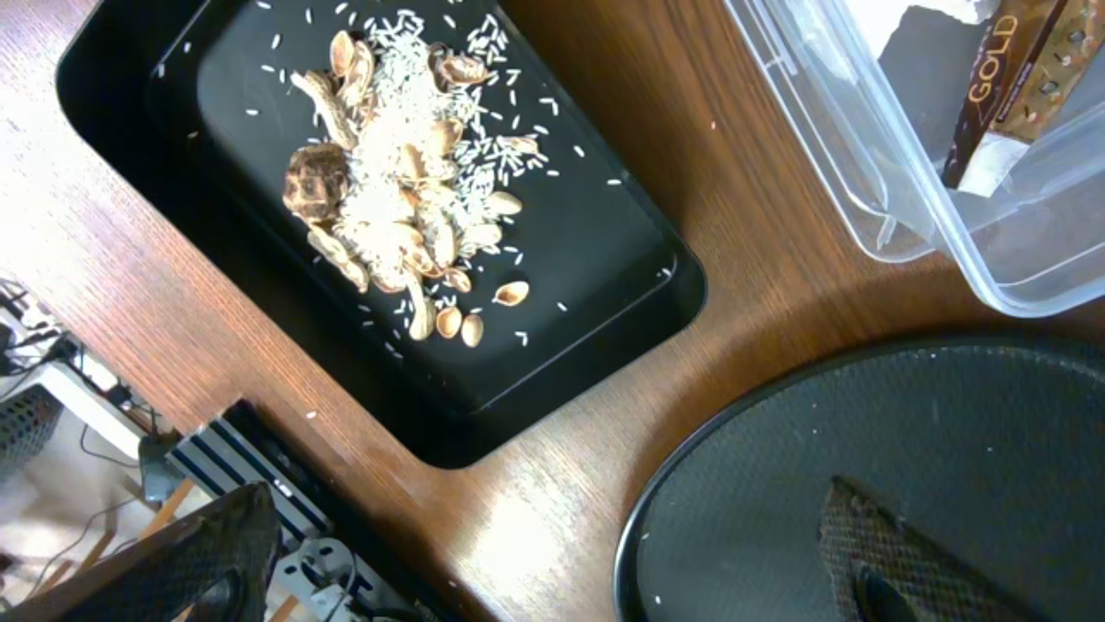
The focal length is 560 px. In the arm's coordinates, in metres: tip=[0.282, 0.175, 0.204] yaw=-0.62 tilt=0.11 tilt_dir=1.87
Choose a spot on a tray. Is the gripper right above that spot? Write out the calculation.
Tray: pixel (454, 396)
Spot straight below the gripper: (590, 224)
Error right in the picture ≈ -0.079 m
Error up in the picture ≈ -0.108 m
Picture right, in the arm's axes = (cos(yaw), sin(yaw)) = (cos(-0.62), sin(-0.62)) = (0.814, -0.581)
Picture up, in the arm's axes = (-sin(yaw), cos(yaw)) = (0.581, 0.814)
Move = error right × picture right + error up × picture up = -0.079 × (0.814, -0.581) + (-0.108) × (0.581, 0.814) = (-0.127, -0.042) m
New position = tip + move = (0.282, 0.175) + (-0.127, -0.042) = (0.155, 0.133) m
Distance to move = √((-0.127)² + (-0.042)²) = 0.134 m
Lined up (within 0.02 m)? 0.134 ≥ 0.02, so no
